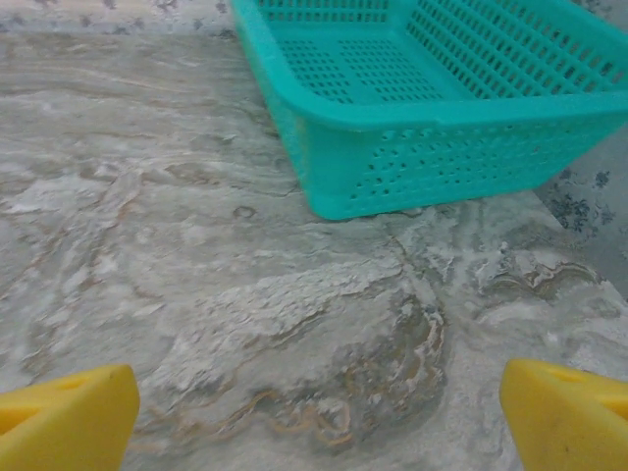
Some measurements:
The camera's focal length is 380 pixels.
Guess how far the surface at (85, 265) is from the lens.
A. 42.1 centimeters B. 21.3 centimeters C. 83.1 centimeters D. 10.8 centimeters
B
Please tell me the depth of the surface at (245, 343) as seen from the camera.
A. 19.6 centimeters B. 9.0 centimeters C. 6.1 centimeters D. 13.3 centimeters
A
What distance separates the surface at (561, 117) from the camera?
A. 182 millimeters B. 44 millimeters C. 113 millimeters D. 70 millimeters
A
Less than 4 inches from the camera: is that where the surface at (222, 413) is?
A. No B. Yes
A
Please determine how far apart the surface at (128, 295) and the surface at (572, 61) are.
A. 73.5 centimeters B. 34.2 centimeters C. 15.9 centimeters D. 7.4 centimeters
B
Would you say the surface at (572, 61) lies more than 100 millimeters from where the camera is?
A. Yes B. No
A
